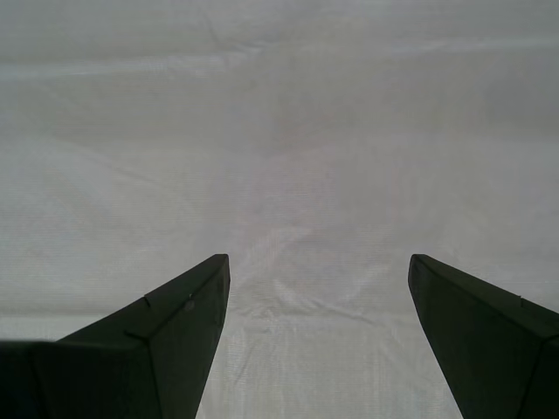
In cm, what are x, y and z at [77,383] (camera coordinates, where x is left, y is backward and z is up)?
(2.5, -4.0, -2.0)

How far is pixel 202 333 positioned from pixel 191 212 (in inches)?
6.50

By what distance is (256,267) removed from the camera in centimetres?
23.3

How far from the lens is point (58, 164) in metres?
0.246

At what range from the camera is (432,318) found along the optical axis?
9.1cm

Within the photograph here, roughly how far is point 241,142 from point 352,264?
110 mm

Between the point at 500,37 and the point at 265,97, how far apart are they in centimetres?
15.3

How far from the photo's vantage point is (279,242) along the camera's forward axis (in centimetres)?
23.1

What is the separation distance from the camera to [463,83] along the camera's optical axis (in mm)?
215

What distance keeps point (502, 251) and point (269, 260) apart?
151 millimetres

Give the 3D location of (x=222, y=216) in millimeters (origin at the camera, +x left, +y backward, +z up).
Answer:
(44, -235, -3)

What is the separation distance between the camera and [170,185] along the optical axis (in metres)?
0.238

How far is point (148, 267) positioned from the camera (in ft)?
0.790

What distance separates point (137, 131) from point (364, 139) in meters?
0.157

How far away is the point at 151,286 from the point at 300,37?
19.8 centimetres

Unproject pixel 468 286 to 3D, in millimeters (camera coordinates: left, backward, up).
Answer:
(-42, -79, -17)

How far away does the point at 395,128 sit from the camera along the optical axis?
0.220m

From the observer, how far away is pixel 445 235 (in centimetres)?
22.0
